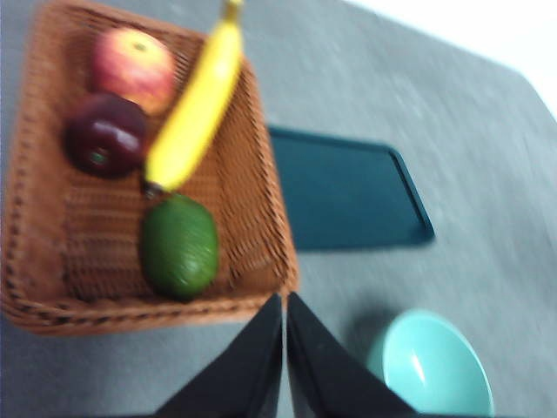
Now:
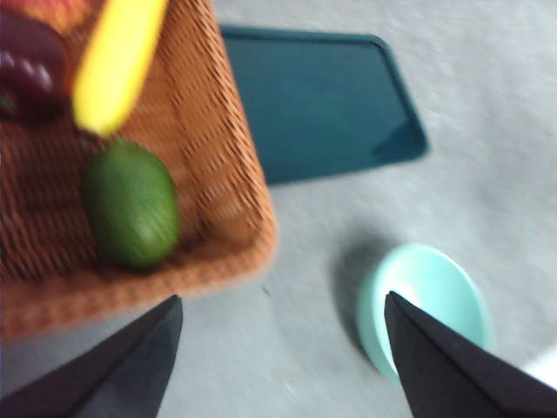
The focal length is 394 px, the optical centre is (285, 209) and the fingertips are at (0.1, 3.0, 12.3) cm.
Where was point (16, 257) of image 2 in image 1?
[76, 280]
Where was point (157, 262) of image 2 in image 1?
[196, 293]
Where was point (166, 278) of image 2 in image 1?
[201, 305]
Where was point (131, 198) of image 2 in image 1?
[184, 236]
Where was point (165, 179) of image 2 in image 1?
[212, 227]
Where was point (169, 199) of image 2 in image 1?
[213, 242]
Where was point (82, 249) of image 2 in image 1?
[131, 280]
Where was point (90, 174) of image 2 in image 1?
[152, 218]
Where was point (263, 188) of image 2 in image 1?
[290, 243]
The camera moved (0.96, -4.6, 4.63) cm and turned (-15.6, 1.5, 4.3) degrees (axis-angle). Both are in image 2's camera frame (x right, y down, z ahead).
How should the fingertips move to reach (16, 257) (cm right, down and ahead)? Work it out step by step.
In image 1: (76, 280)
Lens distortion: small
Without the rotation = (76, 280) rotated by (15.6, -1.5, -4.3) degrees = (68, 188)
Disparity in y = 188 - 257 = -69 px
Pixels from centre = 188 - 209 = -21 px
Depth = (focal length * move down - pixels from centre * move ahead) / disparity = (394 * (-4.6) - (-21) * 4.63) / (-69) = (-1812.4 - (-97.23)) / (-69) = -1715.17 / (-69) = 24.9 cm
Right of the camera ≈ -16.8 cm
Down from the camera ≈ 3.0 cm
From the fingertips = (right, down, depth) - fingertips = (-16.8, 3.0, 24.9) - (0.1, 3.0, 12.3) = (-16.9, 0.0, 12.6) cm
Is that point where the fingertips would close? no
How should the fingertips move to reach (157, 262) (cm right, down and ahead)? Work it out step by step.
In image 1: (196, 293)
Lens distortion: small
Without the rotation = (196, 293) rotated by (15.6, -1.5, -4.3) degrees = (190, 191)
Disparity in y = 191 - 262 = -71 px
Pixels from centre = 191 - 209 = -18 px
Depth = (focal length * move down - pixels from centre * move ahead) / disparity = (394 * (-4.6) - (-18) * 4.63) / (-71) = (-1812.4 - (-83.34)) / (-71) = -1729.06 / (-71) = 24.4 cm
Right of the camera = (x - centre x) * depth / focal length = (157 - 285) * 24.4 / 394 = -7.9 cm
Down from the camera = (y - centre y) * depth / focal length = (262 - 209) * 24.4 / 394 = 3.3 cm
From the fingertips = (right, down, depth) - fingertips = (-7.9, 3.3, 24.4) - (0.1, 3.0, 12.3) = (-8.0, 0.3, 12.1) cm
Is that point where the fingertips would close? no
